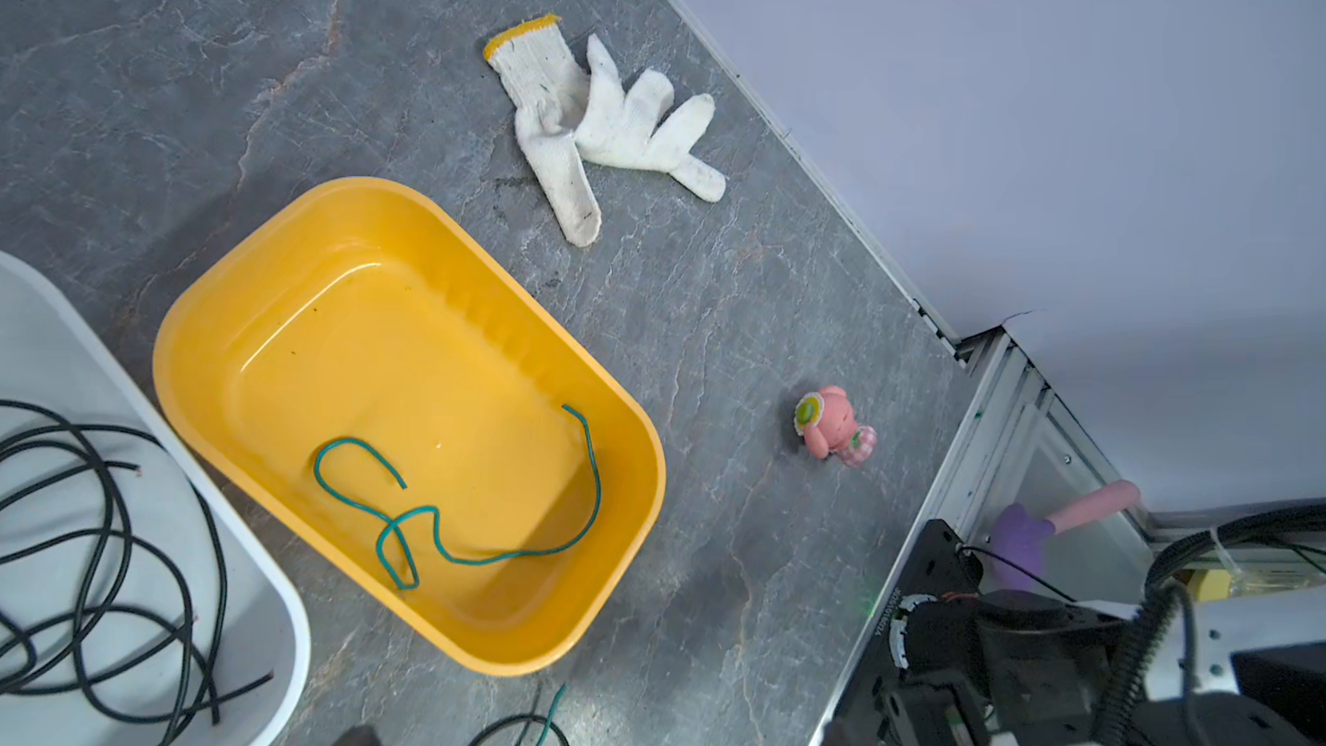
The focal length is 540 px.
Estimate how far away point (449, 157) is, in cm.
36.9
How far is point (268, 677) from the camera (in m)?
0.266
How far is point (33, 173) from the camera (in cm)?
28.5
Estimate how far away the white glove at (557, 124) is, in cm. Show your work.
Real size ≈ 15.7 cm
Edge pixels: (519, 25), (599, 230)
Apparent size = √((599 − 519)² + (230 − 25)²) = 220 px
Distance from the camera = focal length × real size ÷ apparent size = 540 × 15.7 ÷ 220 = 38.5 cm
